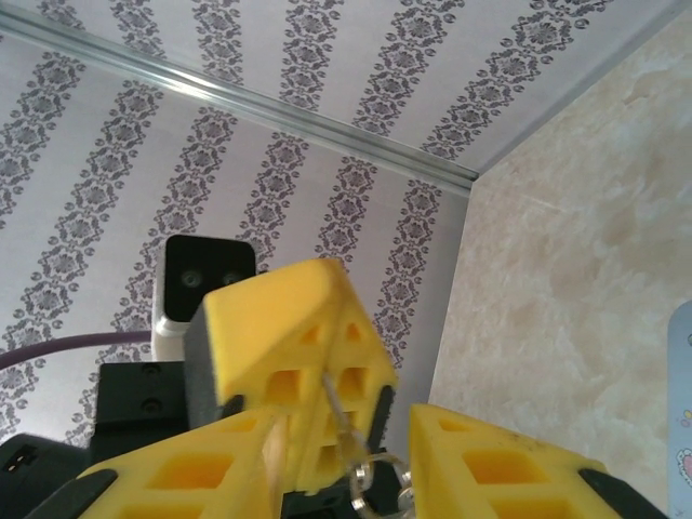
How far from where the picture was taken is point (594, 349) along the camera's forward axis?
1.191 ft

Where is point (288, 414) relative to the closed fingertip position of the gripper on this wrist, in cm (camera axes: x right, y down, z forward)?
(-1.5, 0.3, 1.4)

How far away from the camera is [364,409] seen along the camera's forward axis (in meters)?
0.119

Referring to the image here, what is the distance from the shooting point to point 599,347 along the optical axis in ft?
1.176

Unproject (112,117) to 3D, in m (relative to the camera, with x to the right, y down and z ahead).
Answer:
(-0.399, -0.251, 0.721)

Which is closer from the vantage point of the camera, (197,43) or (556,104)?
(556,104)

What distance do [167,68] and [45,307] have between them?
44.2cm

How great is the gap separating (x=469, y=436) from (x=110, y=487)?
5.7 centimetres

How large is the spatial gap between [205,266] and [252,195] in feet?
1.894

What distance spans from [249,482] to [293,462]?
2.01 inches

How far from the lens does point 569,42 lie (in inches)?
19.36

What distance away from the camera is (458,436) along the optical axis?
0.074m

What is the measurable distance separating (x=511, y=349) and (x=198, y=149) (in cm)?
59.6

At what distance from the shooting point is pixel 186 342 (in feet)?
0.453

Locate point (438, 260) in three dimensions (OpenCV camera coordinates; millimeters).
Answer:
(169, -8, 781)

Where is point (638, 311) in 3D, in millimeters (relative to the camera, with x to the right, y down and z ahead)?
(229, 38, 330)

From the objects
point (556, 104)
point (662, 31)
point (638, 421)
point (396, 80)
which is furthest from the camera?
point (396, 80)

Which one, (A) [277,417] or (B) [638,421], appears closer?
(A) [277,417]

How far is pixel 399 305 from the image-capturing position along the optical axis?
2.484ft

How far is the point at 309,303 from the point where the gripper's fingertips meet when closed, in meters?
0.029

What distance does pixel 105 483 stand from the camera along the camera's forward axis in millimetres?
61

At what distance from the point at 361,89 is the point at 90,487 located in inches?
27.06

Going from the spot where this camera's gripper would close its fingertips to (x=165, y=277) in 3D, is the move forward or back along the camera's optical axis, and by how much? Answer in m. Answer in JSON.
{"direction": "forward", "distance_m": 0.085}

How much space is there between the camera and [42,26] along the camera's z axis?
707 millimetres

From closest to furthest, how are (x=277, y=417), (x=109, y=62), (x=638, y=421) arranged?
(x=277, y=417) → (x=638, y=421) → (x=109, y=62)

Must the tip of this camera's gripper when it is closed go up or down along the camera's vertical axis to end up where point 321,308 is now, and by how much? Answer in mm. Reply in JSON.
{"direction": "up", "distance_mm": 25}

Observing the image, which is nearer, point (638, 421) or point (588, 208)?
point (638, 421)
